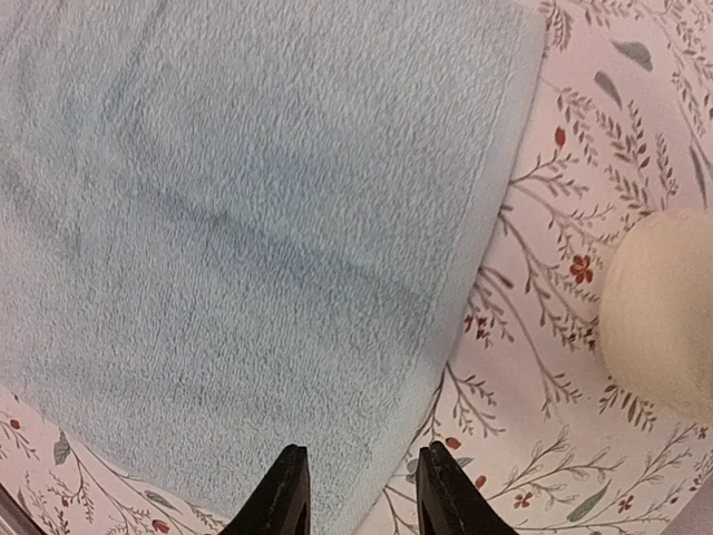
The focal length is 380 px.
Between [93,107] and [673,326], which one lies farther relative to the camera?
[93,107]

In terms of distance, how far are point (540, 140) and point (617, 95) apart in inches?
2.44

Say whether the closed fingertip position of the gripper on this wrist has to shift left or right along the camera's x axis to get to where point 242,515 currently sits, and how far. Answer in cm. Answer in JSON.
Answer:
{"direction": "left", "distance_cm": 2.4}

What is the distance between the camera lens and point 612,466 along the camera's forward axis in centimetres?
16.6

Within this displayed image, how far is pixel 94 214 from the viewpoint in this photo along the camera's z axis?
0.154 m

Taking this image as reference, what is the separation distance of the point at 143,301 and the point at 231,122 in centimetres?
9.1

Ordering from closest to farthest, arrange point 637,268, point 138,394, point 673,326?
point 673,326
point 637,268
point 138,394

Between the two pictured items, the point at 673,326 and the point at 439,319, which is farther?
the point at 439,319

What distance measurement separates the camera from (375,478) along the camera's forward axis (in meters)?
0.163

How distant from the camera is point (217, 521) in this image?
0.538 ft

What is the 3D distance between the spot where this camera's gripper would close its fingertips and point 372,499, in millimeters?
95

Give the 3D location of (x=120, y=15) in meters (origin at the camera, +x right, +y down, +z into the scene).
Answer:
(-0.130, -0.136, 0.148)

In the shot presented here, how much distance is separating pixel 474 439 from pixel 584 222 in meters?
0.116

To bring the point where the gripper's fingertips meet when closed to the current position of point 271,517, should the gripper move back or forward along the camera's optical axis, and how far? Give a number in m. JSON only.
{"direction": "back", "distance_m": 0.032}

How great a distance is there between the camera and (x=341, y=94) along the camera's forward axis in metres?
0.153

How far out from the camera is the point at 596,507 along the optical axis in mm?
167

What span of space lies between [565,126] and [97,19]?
0.256 m

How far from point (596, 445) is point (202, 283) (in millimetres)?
220

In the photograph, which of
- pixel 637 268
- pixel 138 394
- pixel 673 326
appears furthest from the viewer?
pixel 138 394

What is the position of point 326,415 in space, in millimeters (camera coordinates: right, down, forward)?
(-14, 67, 161)

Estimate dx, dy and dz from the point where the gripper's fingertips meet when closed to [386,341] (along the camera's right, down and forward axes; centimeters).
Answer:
(1.0, -2.0, 6.6)

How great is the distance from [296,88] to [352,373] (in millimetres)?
127

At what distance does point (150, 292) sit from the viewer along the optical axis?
0.157 meters

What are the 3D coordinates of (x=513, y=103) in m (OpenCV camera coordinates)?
(0.071, -0.074, 0.154)

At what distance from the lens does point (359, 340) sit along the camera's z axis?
15.9cm

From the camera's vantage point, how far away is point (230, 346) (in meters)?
0.159
